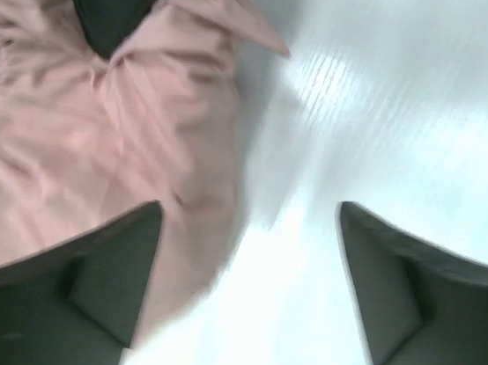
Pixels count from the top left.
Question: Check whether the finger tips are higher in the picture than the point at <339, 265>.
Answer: yes

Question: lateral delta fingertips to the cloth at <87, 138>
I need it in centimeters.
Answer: left: 9.6 cm

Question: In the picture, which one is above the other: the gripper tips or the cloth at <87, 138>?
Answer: the cloth at <87, 138>

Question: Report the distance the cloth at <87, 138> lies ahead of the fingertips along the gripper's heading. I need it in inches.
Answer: 2.3 in

